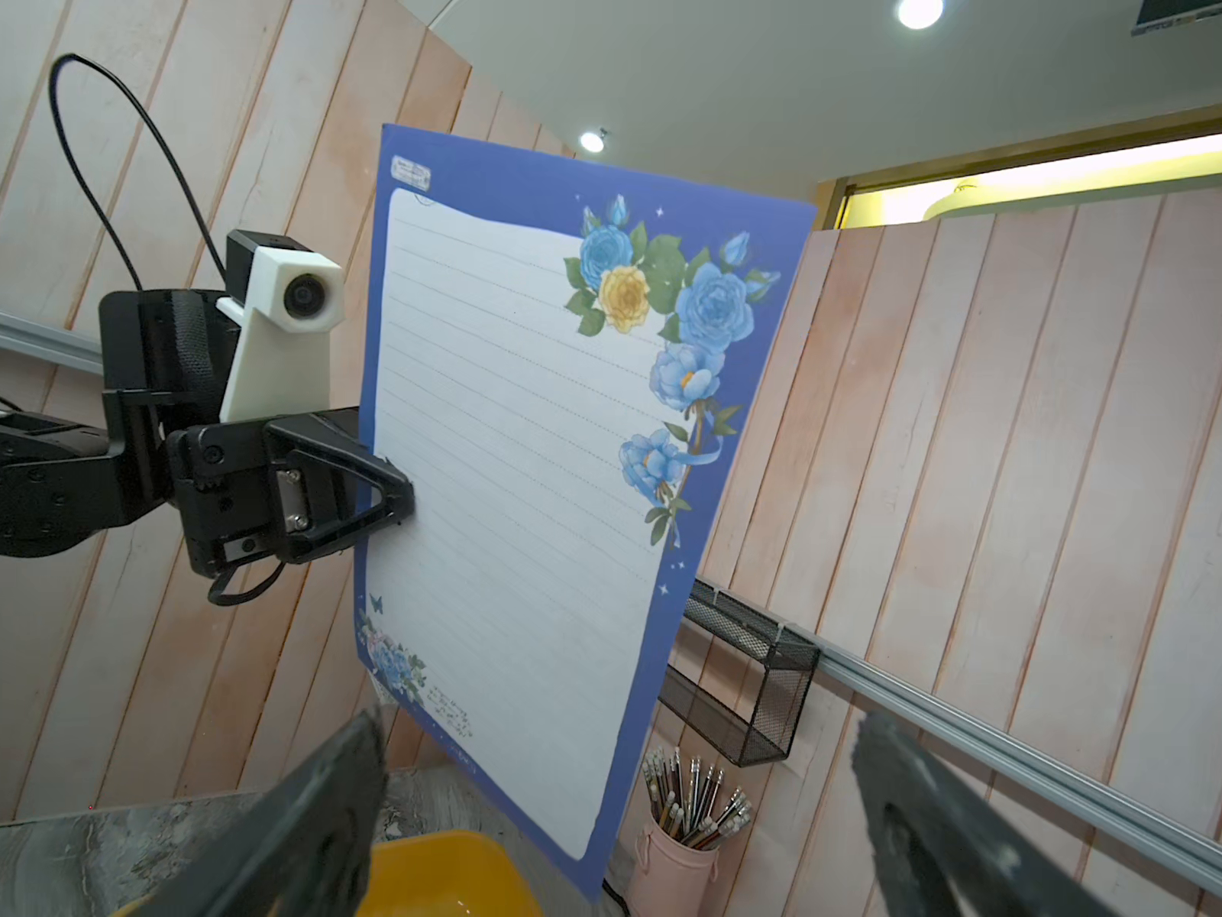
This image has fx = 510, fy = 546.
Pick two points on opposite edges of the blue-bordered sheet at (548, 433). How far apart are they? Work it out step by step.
True size ≈ 23.6 cm
Opposite edges: (480, 784), (600, 165)
Apparent size = √((600 − 480)² + (784 − 165)²) = 631 px
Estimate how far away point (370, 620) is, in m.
0.258
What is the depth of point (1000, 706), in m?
0.531
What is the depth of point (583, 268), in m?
0.166
